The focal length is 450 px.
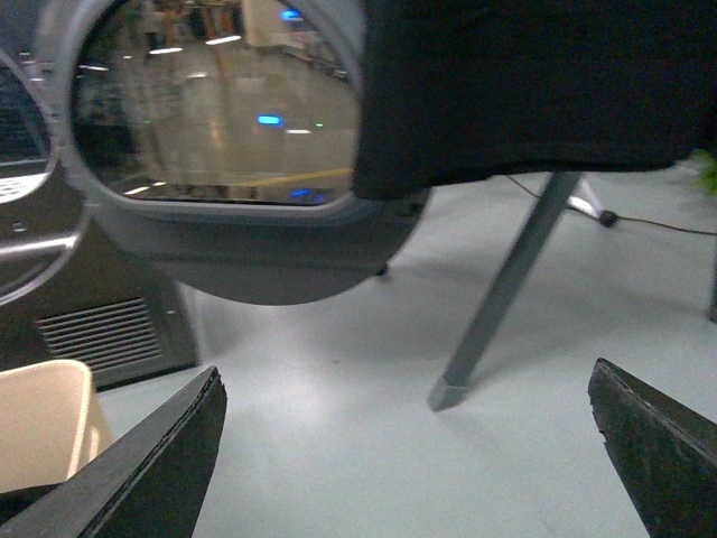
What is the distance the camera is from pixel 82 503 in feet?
0.203

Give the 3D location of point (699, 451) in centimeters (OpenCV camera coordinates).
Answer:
(5.4, 2.8, 7.0)

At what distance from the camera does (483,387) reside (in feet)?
2.650

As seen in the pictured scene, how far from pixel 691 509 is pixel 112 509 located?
0.295ft

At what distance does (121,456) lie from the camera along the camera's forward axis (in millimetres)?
70

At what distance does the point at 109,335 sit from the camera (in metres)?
0.782

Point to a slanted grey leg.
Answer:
[504,291]

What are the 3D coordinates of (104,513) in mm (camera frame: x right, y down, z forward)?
(-35, 33, 61)

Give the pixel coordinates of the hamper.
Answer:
[39,420]

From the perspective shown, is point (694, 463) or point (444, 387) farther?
point (444, 387)

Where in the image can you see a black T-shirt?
[527,91]

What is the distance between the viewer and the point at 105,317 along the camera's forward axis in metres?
0.768

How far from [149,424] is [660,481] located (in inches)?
3.58

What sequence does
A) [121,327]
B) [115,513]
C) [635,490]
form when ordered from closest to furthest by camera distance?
[115,513]
[635,490]
[121,327]

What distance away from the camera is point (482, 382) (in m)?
0.815

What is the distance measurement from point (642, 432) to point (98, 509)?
91mm

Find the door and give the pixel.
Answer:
(214,124)

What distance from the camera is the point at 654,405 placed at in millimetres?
81

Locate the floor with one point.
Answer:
(337, 382)

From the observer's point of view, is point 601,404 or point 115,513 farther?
point 601,404

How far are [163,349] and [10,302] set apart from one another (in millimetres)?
244

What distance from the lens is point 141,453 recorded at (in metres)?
0.071
